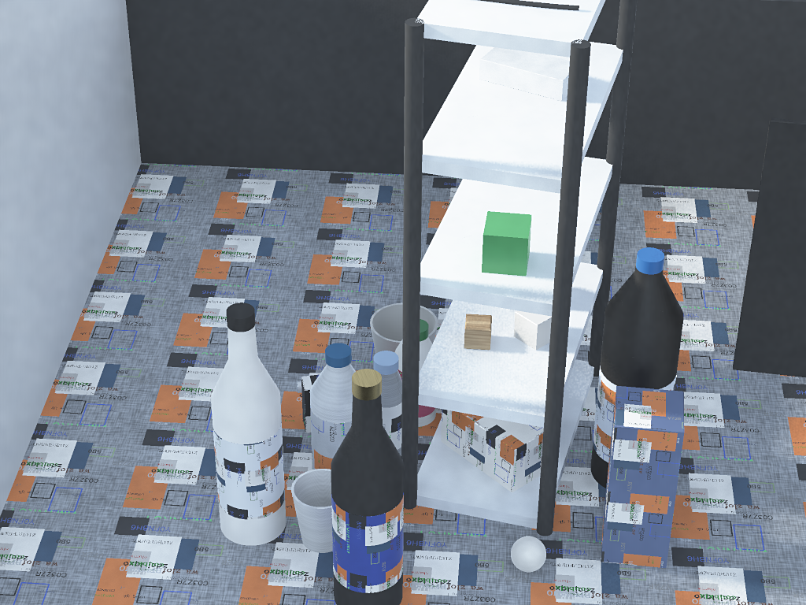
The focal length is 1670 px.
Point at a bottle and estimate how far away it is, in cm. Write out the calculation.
Position in the image: (367, 504)
Edge pixels: (331, 486), (403, 486)
Size in pixels = 403 - 331 = 72 px
Physical size ≈ 7.4 cm
Depth = focal length · physical size / size in pixels = 1670 · 7.4 / 72 = 171.6 cm
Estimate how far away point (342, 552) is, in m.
1.770
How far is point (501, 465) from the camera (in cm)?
195.3
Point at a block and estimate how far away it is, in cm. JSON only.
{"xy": [532, 328], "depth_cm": 192.4}
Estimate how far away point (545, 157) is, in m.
1.700
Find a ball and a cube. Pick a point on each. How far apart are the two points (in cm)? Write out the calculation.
Ball: at (528, 554), depth ≈ 184.9 cm
Cube: at (506, 243), depth ≈ 177.2 cm
Offset in the image plane ≈ 34.2 cm
Depth offset = 184.9 - 177.2 = 7.7 cm
Straight-line distance = √(offset in the image plane² + depth offset²) = √(34.2² + 7.7²) = 35.1 cm
